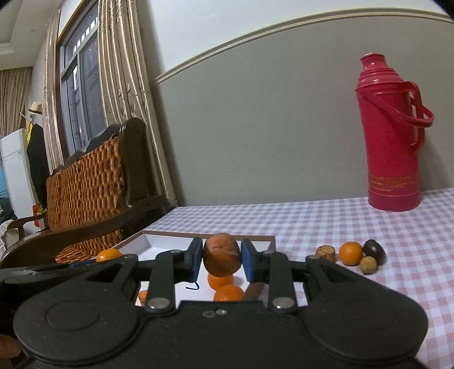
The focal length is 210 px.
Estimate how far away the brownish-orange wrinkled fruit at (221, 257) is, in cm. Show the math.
Actual size ≈ 2.9 cm
Edge pixels: (217, 233), (225, 277)
Size in the image = √((225 - 217)² + (277 - 233)²) = 45 px
Distance = focal length × actual size / size in the image = 210 × 2.9 / 45 = 13.5 cm
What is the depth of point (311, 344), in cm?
3.9
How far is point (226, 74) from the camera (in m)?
0.625
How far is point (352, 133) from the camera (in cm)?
48.7
